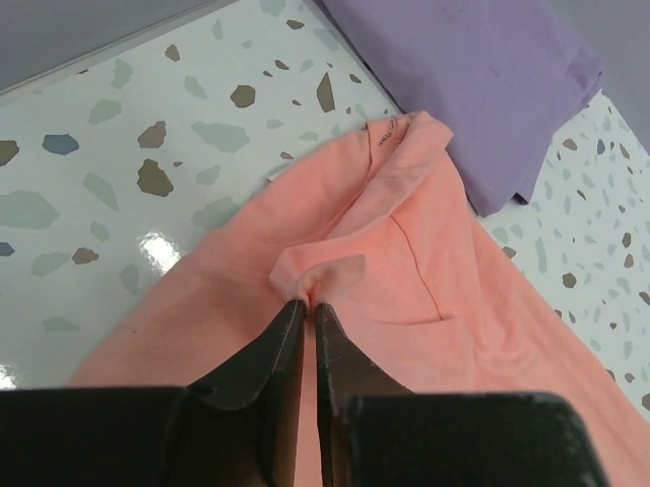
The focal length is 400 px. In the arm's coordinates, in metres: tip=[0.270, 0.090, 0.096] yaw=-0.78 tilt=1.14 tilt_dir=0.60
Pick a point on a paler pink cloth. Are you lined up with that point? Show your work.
Paler pink cloth: at (369, 230)
Where the gripper would land if lowered vertically: (261, 323)
Offset right in the picture: about 0.060 m
Offset up in the picture: about 0.056 m
Picture right, in the arm's axes = (cos(yaw), sin(yaw)) = (cos(-0.78), sin(-0.78)) = (0.711, -0.703)
Picture up, in the arm's axes = (-sin(yaw), cos(yaw)) = (0.703, 0.711)
Move = offset right * picture right + offset up * picture up = 0.060 * (0.711, -0.703) + 0.056 * (0.703, 0.711) = (0.082, -0.002) m
Goal = tip + move = (0.270, 0.090) + (0.082, -0.002) = (0.352, 0.088) m
Length of the move = sqrt(0.082^2 + (-0.002)^2) = 0.082 m
Lined up (within 0.02 m)? 0.082 >= 0.02, so no
